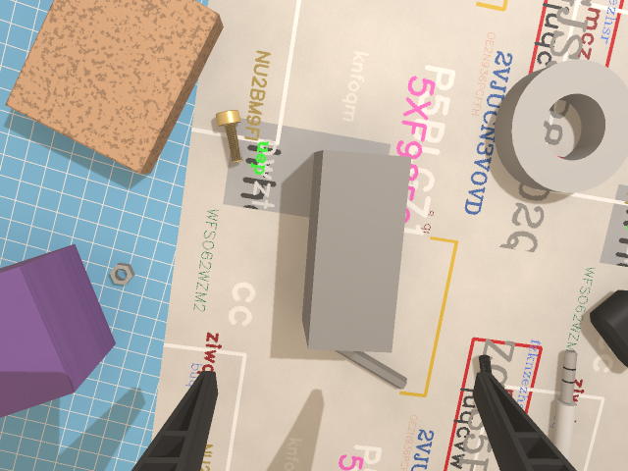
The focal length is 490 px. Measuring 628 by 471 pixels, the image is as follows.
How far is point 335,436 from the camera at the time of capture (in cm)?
27.3

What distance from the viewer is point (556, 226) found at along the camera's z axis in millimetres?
267

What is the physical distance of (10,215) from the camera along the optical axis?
24.1 cm

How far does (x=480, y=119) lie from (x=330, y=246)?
4.35 inches

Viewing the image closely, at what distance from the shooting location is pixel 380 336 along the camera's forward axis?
0.222 meters

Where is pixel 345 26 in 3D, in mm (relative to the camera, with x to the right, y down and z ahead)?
(16, -103, 242)

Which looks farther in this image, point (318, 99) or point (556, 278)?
point (556, 278)

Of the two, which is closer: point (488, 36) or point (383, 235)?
point (383, 235)

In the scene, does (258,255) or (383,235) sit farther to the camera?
(258,255)

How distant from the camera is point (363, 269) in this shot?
217mm

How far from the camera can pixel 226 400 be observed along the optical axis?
0.869ft

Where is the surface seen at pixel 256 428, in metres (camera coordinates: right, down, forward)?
(-0.031, 0.105, 0.269)

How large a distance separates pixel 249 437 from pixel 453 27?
0.240 meters

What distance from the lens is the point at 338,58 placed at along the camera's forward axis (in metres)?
0.244

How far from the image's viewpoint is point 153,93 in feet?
0.712

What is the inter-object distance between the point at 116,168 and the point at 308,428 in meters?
0.171

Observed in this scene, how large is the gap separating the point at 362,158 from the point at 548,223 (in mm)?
123
